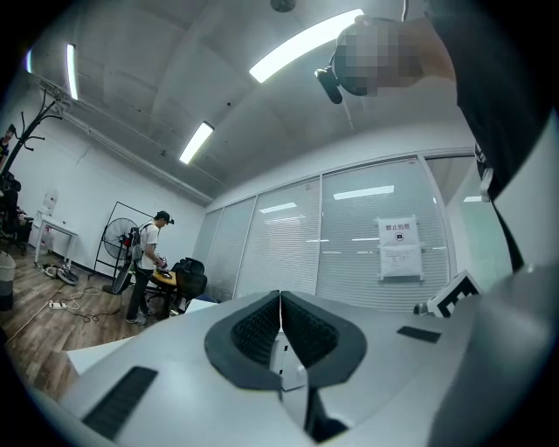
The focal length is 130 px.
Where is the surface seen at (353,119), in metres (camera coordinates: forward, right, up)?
(1.594, 1.156, 1.653)

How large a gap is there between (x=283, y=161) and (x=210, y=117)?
1.91 metres

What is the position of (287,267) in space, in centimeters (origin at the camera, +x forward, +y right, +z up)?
(141.8, 8.7, -48.8)

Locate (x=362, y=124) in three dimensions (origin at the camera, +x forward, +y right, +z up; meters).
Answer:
(1.475, 1.203, 1.460)

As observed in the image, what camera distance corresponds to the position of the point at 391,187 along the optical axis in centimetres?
101.1

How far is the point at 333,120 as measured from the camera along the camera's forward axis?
73.21 inches

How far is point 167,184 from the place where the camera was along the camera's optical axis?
293.6 cm

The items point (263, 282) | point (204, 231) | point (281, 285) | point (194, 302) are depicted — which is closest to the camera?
point (194, 302)

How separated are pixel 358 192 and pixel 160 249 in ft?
13.88

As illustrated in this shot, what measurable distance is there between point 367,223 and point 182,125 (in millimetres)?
4034

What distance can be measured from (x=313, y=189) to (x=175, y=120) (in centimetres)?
347.4

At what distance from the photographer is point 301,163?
1.87m

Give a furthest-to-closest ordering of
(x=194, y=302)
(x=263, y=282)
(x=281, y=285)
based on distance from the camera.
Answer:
(x=263, y=282) → (x=281, y=285) → (x=194, y=302)

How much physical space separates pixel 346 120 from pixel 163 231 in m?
4.65

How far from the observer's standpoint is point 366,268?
950 millimetres

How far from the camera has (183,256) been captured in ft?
10.25

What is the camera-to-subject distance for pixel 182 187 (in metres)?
3.05

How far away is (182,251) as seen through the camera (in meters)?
3.12

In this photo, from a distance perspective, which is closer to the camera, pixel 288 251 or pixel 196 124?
pixel 288 251

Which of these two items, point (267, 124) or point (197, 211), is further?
point (197, 211)

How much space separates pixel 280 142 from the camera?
99.40 inches

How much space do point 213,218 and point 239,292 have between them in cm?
212.4

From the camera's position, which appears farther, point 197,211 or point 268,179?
point 197,211
